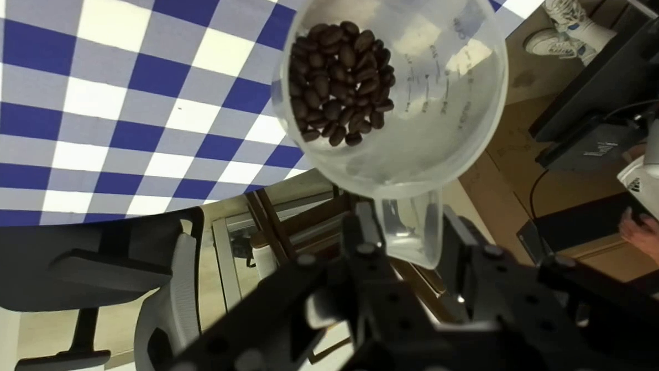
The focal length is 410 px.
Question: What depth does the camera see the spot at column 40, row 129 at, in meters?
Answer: 0.349 meters

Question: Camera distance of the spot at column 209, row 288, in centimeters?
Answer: 206.3 centimeters

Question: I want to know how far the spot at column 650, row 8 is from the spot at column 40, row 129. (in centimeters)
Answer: 55.4 centimeters

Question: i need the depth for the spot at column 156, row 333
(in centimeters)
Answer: 106.1 centimeters

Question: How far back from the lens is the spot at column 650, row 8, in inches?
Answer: 14.6 inches

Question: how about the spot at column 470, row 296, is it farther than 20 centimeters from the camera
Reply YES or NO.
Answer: NO

